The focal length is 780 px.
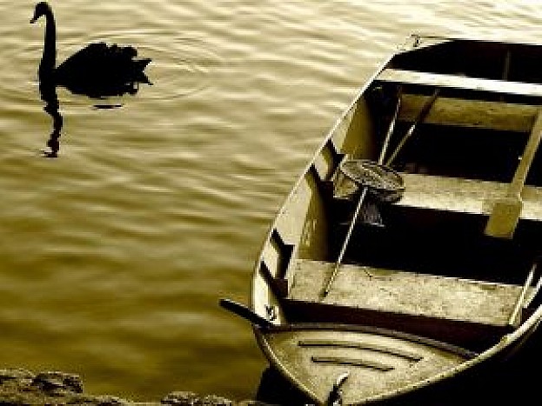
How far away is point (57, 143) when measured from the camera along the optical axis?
10627mm

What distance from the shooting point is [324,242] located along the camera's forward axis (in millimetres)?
8008

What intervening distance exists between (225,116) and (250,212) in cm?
277

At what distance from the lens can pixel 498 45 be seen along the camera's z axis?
39.3 ft

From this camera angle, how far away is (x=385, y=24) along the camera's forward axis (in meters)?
16.3

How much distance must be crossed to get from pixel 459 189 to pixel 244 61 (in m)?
6.30

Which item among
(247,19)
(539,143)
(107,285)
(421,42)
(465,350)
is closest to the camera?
(465,350)

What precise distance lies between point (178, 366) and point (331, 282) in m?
1.55

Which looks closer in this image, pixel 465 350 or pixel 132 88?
pixel 465 350

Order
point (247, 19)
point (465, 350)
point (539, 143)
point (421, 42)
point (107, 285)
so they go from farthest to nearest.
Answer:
point (247, 19)
point (421, 42)
point (539, 143)
point (107, 285)
point (465, 350)

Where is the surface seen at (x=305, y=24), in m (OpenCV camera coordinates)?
(0.72, -3.68, 16.00)

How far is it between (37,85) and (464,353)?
8.66 meters

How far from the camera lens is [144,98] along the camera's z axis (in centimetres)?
1201

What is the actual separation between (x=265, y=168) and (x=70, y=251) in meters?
3.11

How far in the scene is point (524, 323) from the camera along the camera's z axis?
19.2 ft

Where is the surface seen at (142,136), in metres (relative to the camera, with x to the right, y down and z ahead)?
(-1.82, -0.93, 10.96)

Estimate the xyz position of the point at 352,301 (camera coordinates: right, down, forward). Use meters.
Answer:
(0.69, 0.83, 6.57)

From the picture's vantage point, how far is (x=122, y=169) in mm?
10103

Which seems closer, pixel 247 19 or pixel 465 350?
pixel 465 350

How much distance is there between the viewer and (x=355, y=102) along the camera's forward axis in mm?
9538

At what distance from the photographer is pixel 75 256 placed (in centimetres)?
829

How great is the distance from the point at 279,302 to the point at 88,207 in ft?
11.9

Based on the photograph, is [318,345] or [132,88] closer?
[318,345]
